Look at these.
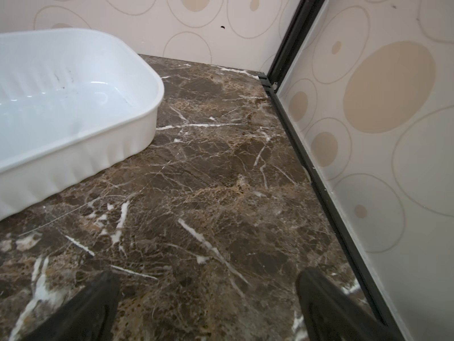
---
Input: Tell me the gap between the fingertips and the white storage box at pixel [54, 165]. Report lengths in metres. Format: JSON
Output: {"answer_m": 0.146}
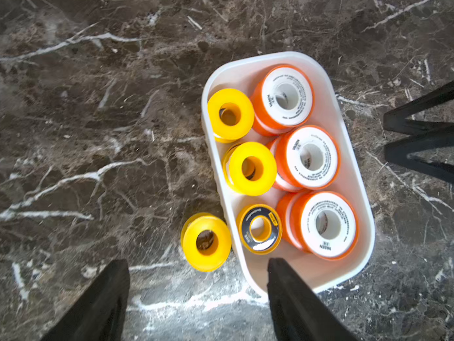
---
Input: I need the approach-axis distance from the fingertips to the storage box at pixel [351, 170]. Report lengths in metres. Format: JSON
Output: {"answer_m": 0.157}
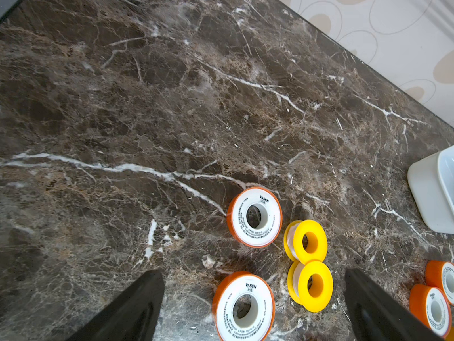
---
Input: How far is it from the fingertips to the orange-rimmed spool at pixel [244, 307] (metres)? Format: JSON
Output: {"answer_m": 0.184}
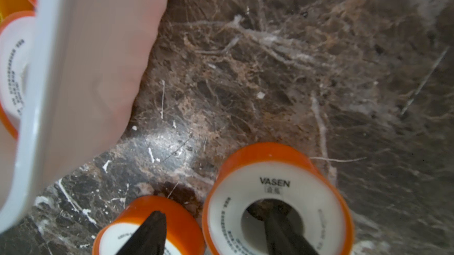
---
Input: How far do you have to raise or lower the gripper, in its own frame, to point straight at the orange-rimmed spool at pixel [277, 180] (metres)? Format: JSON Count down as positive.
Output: {"down_m": -0.030}
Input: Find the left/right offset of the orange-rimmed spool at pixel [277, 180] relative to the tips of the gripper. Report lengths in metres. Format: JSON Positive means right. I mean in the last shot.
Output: {"right_m": 0.027}
